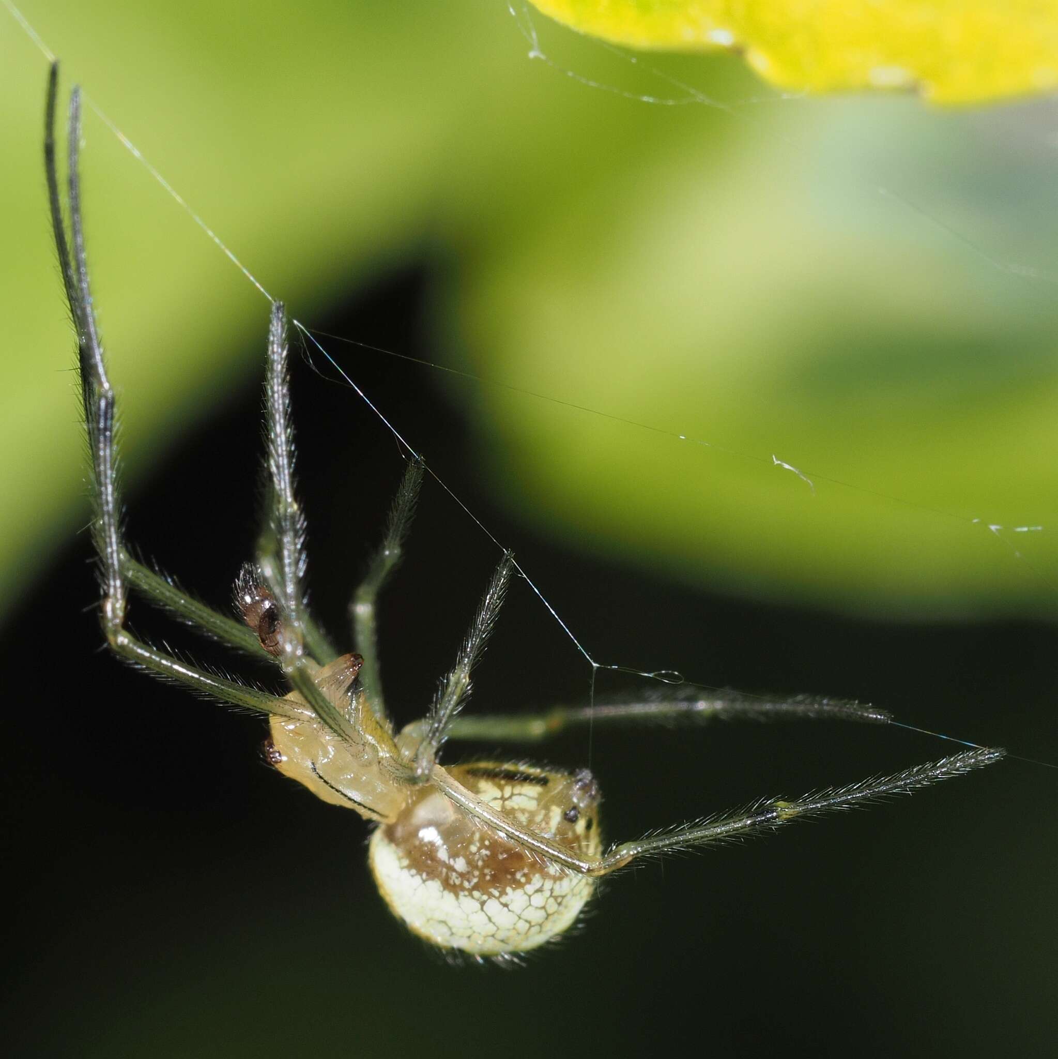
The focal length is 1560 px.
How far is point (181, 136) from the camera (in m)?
0.020
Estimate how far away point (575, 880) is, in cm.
2.1
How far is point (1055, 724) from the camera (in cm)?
2.3
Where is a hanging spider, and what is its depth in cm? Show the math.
Position in the image: (341, 725)
Opposite edges: (44, 155), (622, 866)
Apparent span = √((622 − 44)² + (866 − 155)²) = 916 px
Real span ≈ 1.2 cm
Depth = focal length × real span / apparent span = 1560 × 1.2 / 916 = 2.0 cm
